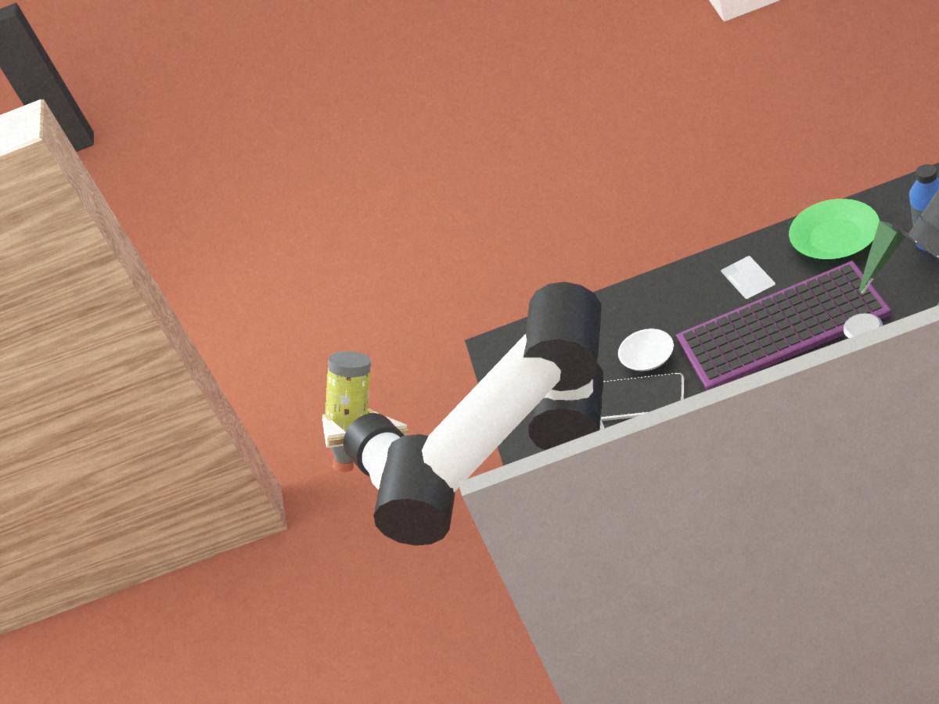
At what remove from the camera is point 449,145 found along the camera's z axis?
3.98 meters

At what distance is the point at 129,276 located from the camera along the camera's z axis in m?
2.65

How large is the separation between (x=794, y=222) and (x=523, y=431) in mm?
569

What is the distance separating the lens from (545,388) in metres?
1.90

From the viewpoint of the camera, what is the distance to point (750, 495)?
63.75 inches

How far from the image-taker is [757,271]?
2.35 m

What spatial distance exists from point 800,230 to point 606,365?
394 millimetres

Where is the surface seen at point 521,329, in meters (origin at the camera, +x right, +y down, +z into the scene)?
(0.087, -0.037, 2.419)

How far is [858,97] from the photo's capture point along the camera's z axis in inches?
141.73

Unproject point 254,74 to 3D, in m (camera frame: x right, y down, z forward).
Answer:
(-0.674, -0.871, 4.565)

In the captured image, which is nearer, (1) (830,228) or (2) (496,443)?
(2) (496,443)

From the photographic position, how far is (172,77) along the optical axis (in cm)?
470.9

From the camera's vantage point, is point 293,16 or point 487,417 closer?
point 487,417

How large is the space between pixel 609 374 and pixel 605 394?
0.05 metres

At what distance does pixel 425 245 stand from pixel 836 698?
2.02 metres

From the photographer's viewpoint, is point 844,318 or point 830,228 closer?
point 844,318

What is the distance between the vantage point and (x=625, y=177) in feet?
12.00
